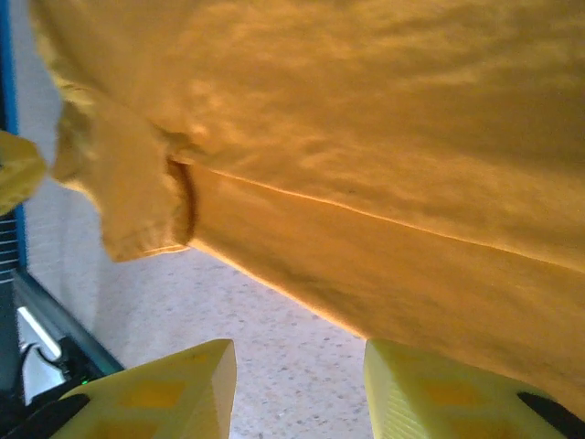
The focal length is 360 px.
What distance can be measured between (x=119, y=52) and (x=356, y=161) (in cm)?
22.6

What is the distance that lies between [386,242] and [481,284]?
1.92 inches

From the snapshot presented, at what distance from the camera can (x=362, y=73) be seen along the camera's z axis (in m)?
0.183

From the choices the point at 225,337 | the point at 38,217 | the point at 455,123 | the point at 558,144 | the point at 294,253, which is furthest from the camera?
the point at 38,217

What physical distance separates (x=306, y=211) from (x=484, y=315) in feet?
0.355

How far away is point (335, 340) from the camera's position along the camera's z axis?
22.3cm

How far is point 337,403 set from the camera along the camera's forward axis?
0.229 meters

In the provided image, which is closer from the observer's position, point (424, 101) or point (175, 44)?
point (424, 101)

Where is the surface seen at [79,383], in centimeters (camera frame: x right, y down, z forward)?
(-28.5, 21.4, 47.1)

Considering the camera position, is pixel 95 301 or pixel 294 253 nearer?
pixel 294 253

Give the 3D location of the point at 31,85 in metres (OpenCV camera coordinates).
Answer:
(-0.337, -0.177, 0.455)

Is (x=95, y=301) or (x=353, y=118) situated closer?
(x=353, y=118)

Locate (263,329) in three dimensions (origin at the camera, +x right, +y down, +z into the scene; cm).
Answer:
(-2.2, 7.7, 26.0)

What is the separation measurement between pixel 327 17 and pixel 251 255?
0.150m

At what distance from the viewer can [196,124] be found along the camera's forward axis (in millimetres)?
250

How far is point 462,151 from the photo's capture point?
0.526 ft

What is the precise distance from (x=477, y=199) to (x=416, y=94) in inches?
2.23

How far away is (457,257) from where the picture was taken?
0.169 metres

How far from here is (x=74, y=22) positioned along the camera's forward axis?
318 millimetres

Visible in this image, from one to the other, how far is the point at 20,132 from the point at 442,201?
58.1 centimetres

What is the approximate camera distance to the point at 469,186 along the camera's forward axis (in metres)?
0.161

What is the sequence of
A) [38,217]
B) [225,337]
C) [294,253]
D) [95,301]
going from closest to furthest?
1. [294,253]
2. [225,337]
3. [95,301]
4. [38,217]

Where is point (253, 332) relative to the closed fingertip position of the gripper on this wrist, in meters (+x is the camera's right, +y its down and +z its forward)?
(-0.031, 0.047, 0.174)

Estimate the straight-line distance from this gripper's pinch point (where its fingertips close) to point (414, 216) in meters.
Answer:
0.109

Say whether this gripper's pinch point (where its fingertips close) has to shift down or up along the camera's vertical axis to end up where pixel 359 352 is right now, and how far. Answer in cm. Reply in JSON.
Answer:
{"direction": "down", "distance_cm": 4.3}

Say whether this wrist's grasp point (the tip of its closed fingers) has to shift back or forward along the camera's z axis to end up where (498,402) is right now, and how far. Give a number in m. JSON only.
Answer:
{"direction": "back", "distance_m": 0.033}

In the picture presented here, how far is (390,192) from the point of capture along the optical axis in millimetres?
180
